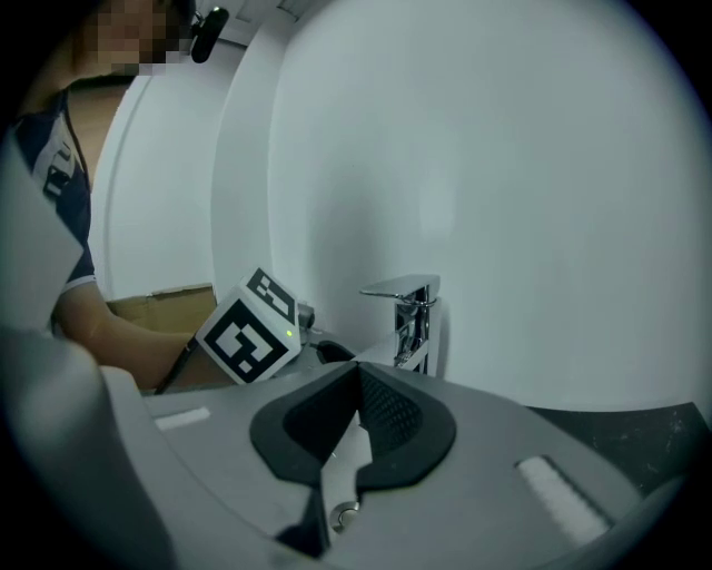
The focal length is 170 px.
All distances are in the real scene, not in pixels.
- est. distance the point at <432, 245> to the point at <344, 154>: 0.25 metres
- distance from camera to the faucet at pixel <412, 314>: 0.16 metres
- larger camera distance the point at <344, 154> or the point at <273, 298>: the point at <344, 154>
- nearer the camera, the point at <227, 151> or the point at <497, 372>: the point at <497, 372>
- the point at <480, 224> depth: 0.17 metres
